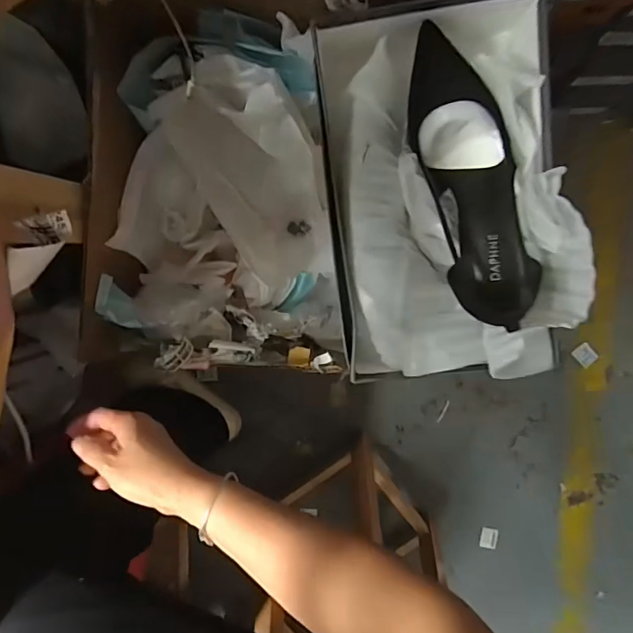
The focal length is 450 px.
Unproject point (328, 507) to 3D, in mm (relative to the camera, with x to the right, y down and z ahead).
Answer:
(23, 366, 868)

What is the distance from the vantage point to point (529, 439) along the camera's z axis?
956mm

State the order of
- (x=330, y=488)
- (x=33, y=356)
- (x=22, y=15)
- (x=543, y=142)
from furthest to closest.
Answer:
(x=330, y=488)
(x=33, y=356)
(x=22, y=15)
(x=543, y=142)

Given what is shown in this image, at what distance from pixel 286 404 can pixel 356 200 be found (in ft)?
2.24

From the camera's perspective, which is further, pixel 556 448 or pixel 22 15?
pixel 556 448

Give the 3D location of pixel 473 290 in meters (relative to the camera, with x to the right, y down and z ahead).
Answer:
(0.129, -0.021, 0.374)

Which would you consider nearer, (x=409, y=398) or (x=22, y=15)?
(x=22, y=15)

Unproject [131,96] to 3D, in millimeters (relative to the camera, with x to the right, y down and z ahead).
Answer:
(-236, -280, 578)

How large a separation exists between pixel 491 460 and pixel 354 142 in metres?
0.83

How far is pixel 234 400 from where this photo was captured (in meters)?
0.99

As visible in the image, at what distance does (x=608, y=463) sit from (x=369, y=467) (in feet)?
1.75

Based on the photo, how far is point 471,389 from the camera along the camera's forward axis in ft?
3.06

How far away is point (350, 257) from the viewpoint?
1.277ft

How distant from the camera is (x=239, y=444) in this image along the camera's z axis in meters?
0.98

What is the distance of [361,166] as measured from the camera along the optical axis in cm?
37.7

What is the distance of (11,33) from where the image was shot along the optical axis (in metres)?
0.51

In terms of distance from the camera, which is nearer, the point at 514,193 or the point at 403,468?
the point at 514,193

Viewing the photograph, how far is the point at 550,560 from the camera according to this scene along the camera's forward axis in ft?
3.23

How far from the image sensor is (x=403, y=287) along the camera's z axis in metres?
0.38

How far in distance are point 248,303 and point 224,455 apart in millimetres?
472

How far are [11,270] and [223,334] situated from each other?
0.836ft

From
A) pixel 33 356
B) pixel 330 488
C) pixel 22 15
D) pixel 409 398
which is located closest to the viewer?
pixel 22 15

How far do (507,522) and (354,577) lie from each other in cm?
82.2
